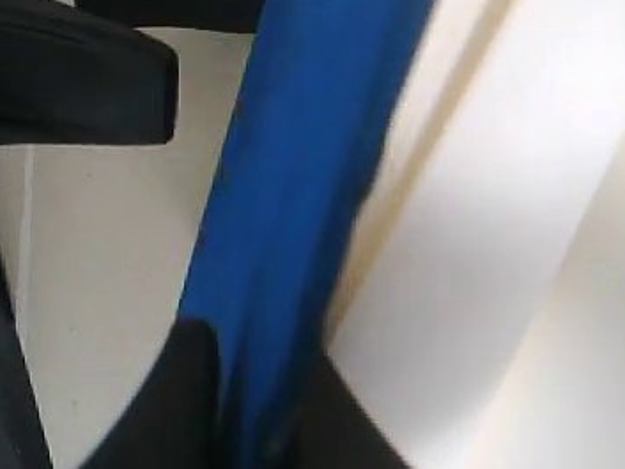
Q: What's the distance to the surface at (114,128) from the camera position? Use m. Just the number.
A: 0.19
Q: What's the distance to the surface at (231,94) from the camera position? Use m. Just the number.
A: 0.27
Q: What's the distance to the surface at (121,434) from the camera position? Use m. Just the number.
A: 0.09
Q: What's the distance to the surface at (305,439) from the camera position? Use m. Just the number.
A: 0.09
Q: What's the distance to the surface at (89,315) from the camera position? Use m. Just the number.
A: 0.38
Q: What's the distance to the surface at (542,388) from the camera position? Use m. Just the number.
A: 0.16
